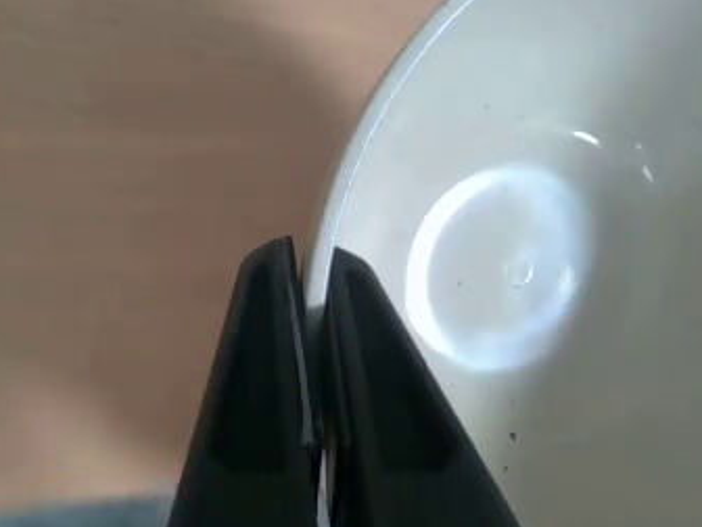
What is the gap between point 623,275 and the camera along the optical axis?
177 millimetres

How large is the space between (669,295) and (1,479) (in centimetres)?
16.6

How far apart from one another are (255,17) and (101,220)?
0.100 m

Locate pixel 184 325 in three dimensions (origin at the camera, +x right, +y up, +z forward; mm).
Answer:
(-46, -17, 183)

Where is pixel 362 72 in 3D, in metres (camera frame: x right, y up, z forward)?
(0.003, 0.070, 0.257)

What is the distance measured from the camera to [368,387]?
0.284 feet

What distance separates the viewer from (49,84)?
0.187 m

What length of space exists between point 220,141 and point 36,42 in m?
0.060

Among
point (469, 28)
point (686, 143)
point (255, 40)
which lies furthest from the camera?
point (255, 40)

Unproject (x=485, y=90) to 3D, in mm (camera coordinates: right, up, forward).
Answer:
(27, 35, 147)

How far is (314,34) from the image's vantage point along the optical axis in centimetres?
25.1

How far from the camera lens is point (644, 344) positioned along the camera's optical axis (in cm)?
17.6

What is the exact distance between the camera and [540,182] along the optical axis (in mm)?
170

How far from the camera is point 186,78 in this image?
21.3 centimetres

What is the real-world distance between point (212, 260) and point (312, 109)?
72 millimetres

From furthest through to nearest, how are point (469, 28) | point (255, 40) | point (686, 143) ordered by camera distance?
1. point (255, 40)
2. point (686, 143)
3. point (469, 28)

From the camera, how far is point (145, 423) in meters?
0.169

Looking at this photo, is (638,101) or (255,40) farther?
(255,40)

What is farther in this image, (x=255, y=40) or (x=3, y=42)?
(x=255, y=40)

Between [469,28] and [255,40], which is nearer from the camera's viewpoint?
[469,28]

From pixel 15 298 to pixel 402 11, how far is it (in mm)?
193

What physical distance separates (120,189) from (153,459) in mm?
75

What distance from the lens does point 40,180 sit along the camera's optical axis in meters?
0.175
